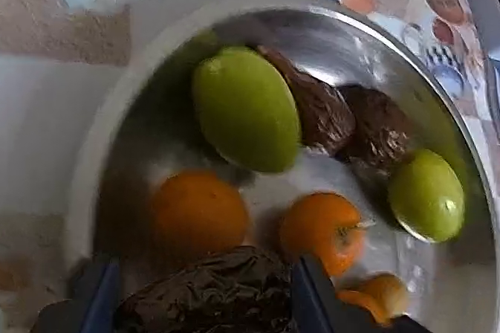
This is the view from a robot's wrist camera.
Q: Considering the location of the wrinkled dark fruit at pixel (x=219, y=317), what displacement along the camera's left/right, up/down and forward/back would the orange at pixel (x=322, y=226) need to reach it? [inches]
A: left: 1.6, down: 0.6, back: 2.1
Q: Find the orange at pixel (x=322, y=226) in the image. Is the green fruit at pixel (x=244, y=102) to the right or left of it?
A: left
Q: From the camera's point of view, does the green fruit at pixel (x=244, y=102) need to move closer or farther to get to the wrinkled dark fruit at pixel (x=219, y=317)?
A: closer
